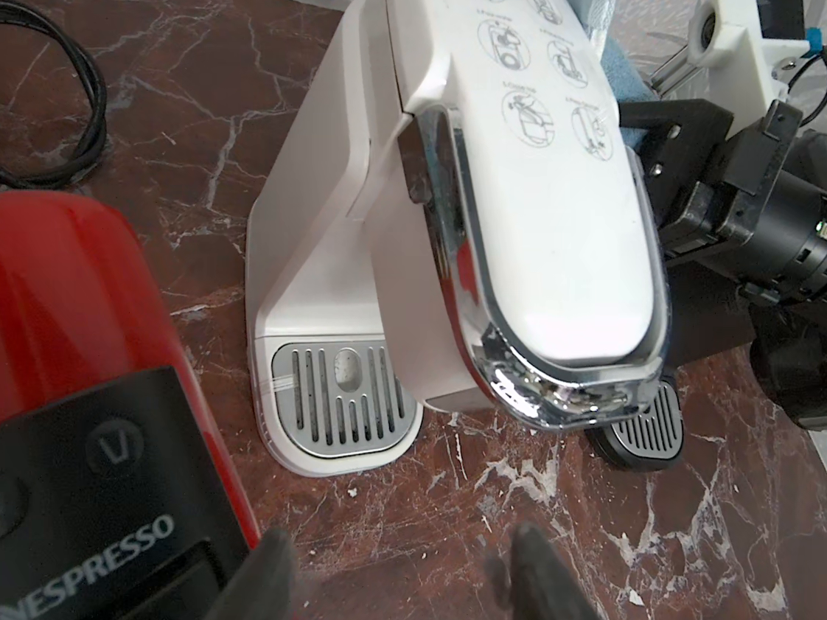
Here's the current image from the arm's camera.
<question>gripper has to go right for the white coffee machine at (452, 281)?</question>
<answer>Yes.</answer>
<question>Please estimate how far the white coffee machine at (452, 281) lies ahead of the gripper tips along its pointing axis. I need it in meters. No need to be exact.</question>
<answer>0.08 meters.</answer>
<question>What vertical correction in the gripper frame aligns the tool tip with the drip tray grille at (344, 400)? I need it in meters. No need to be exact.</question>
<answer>Down by 0.13 meters.</answer>
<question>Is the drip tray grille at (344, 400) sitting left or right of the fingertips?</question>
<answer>Left.</answer>
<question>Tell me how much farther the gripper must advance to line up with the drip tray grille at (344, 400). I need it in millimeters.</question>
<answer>196 millimeters.</answer>
